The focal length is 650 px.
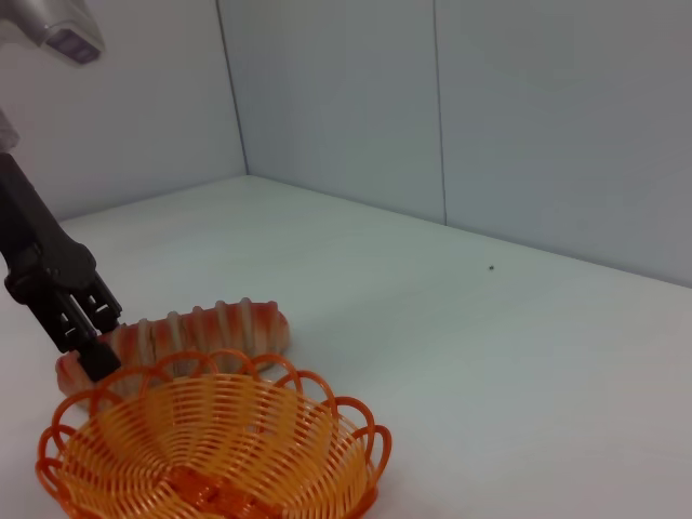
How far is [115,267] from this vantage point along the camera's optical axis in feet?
2.18

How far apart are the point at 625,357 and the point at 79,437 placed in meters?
0.31

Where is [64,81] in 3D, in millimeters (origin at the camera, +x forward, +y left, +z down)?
(813, 355, -221)

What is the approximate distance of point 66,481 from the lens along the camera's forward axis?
0.29m

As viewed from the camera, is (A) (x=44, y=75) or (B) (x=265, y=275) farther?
(A) (x=44, y=75)

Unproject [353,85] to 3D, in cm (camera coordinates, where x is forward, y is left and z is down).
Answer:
(71.6, 0.0, -19.1)

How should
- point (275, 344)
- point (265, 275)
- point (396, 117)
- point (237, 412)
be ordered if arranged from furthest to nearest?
1. point (396, 117)
2. point (265, 275)
3. point (275, 344)
4. point (237, 412)

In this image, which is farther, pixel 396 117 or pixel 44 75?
pixel 44 75

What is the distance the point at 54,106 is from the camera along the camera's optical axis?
0.81 m

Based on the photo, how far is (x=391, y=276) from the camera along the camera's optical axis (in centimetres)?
55.8

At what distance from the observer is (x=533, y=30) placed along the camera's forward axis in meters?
0.51

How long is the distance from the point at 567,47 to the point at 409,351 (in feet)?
0.84

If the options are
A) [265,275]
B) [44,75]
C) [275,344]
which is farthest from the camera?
[44,75]

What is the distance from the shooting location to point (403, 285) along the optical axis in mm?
535

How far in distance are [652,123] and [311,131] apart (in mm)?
445

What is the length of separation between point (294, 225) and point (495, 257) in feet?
0.82

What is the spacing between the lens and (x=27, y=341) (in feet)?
1.71

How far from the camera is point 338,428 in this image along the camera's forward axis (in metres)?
0.30

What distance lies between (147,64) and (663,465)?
2.565 feet

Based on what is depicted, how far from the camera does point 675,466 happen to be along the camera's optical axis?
30.6 cm

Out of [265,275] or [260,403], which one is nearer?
[260,403]

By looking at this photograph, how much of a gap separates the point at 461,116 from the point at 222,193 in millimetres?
419

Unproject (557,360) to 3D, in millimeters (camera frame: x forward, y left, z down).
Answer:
(403, -125, 61)
